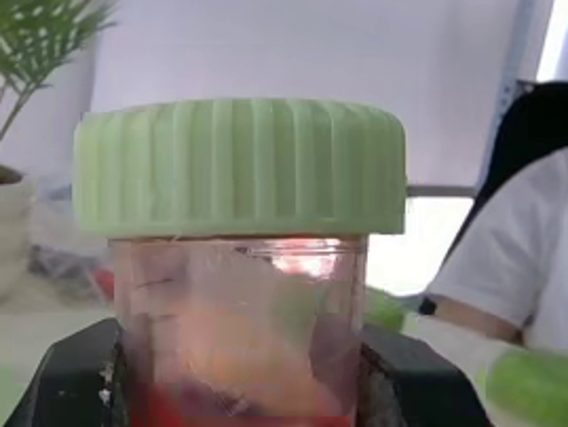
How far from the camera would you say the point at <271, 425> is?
8.1 cm or so.
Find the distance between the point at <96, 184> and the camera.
I'd say 8.1 cm.
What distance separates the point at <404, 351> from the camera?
Roughly 9.0 cm from the viewpoint.
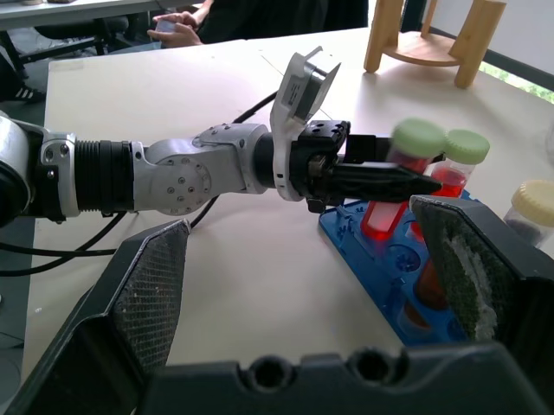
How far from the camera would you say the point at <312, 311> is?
27.0 cm or so.
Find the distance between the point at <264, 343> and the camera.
I'd say 24.8 cm.
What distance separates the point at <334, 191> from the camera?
Roughly 24.7 cm from the viewpoint.
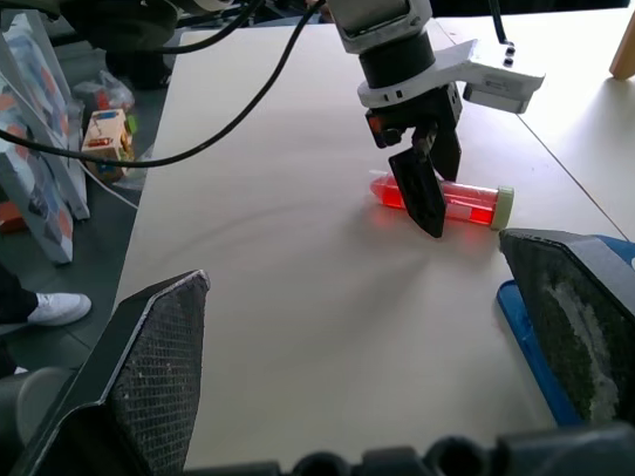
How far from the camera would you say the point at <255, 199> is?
38.6 cm or so.
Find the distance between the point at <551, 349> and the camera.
I'd say 8.3 cm.
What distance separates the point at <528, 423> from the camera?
Roughly 24.8 cm from the viewpoint.
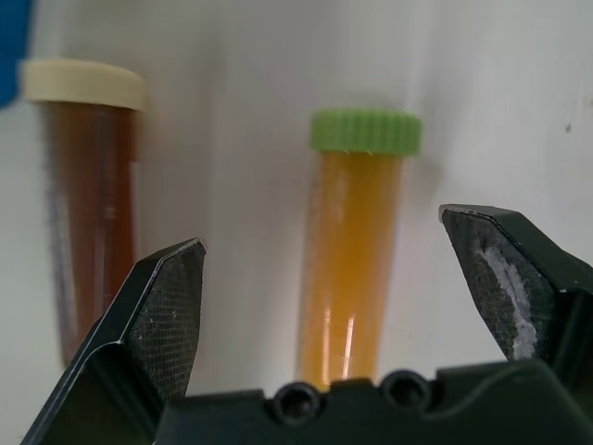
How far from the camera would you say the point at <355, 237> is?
11.0 cm or so.
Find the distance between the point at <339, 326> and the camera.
I'd say 11.1 cm.
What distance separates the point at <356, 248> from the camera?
Roughly 11.1 cm from the viewpoint.
